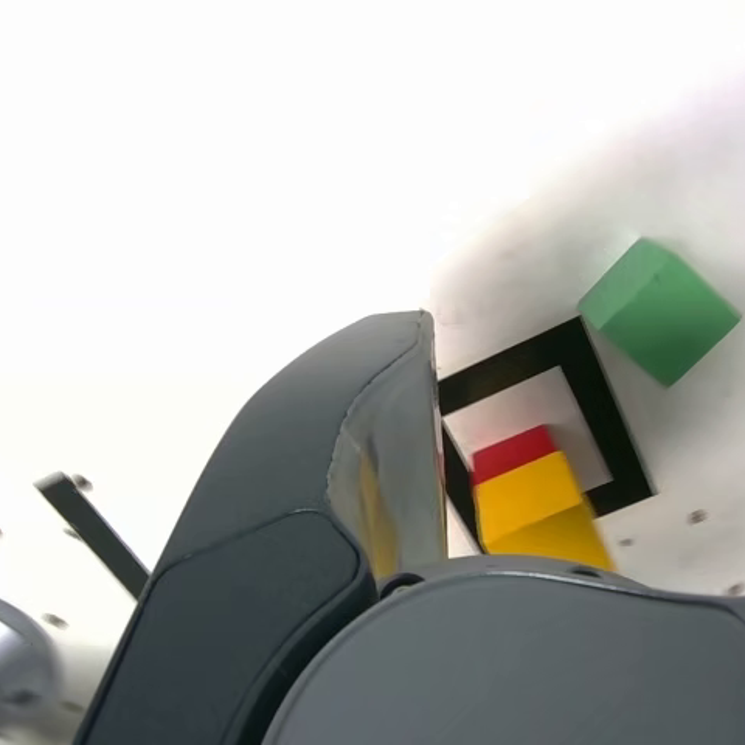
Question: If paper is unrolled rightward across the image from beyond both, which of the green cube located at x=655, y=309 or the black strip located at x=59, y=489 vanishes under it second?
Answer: The green cube

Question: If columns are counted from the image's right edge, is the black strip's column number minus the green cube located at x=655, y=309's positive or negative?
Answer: Positive

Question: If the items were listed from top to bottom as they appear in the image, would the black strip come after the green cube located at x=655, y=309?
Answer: Yes

